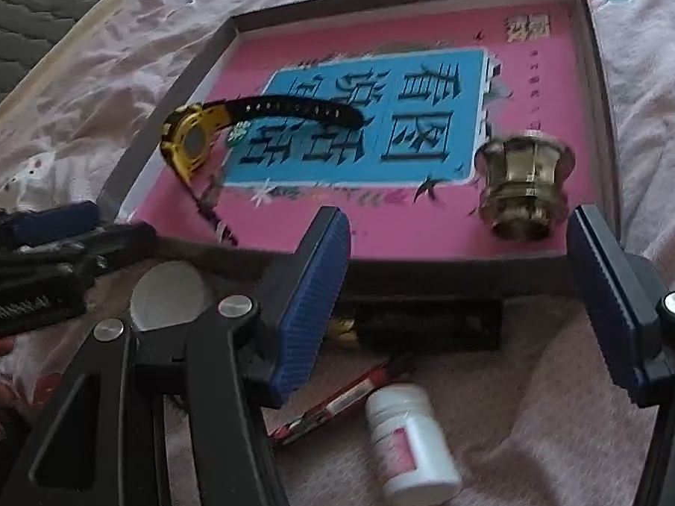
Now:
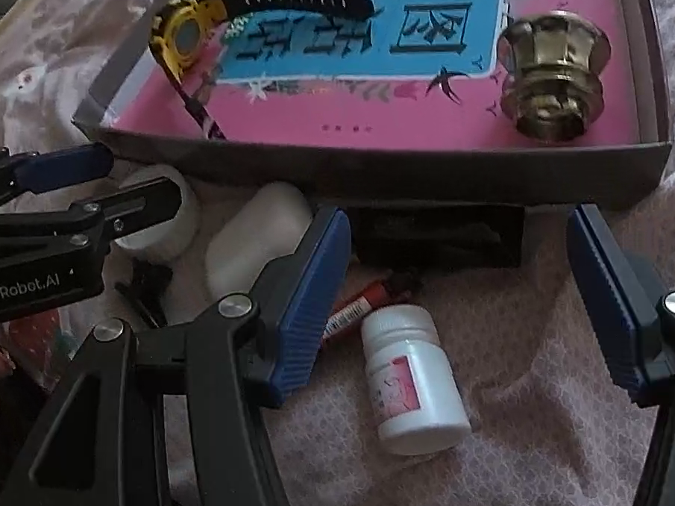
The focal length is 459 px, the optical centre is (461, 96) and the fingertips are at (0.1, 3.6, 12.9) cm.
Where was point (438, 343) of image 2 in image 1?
[432, 416]
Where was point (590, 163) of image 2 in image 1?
[554, 264]
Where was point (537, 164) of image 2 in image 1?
[509, 267]
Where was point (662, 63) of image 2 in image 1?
[619, 168]
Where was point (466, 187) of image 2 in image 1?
[450, 286]
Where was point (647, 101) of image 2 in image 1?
[608, 201]
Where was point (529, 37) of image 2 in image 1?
[502, 156]
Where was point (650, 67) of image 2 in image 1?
[610, 171]
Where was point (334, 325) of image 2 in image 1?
[341, 401]
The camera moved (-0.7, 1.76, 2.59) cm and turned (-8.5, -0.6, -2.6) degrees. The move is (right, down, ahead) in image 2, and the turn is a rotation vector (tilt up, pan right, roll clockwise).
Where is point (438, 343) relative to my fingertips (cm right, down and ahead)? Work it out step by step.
In image 1: (432, 416)
Lens distortion: too large to triangulate
Depth by eye ≈ 12.8 cm
Right of the camera ≈ -0.7 cm
Down from the camera ≈ 7.7 cm
From the fingertips = (right, down, depth) − fingertips = (-0.7, 7.7, 12.8) − (0.1, 3.6, 12.9) = (-0.8, 4.1, -0.1) cm
If I closed now, would that point be between the fingertips? no
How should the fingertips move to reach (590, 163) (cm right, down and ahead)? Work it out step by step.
In image 1: (554, 264)
Lens distortion: small
With the camera's turn undone = (554, 264) rotated by (8.5, 0.6, 2.6) degrees = (549, 194)
Shift in x = 549 − 590 = -41 px
Pixels from centre = 549 − 461 = 88 px
Depth = (focal length × move right − pixels from centre × move ahead) ÷ shift = (459 × (-0.7) − 88 × 2.59) ÷ (-41) = (-321.3 − 227.92) ÷ (-41) = -549.22 ÷ (-41) = 13.4 cm
Right of the camera = (x − centre x) × depth ÷ focal length = (590 − 461) × 13.4 ÷ 459 = 3.8 cm
Down from the camera = (y − centre y) × depth ÷ focal length = (163 − 96) × 13.4 ÷ 459 = 2.0 cm
From the fingertips = (right, down, depth) − fingertips = (3.8, 2.0, 13.4) − (0.1, 3.6, 12.9) = (3.7, -1.6, 0.5) cm
If I closed now, would that point be between the fingertips? maybe
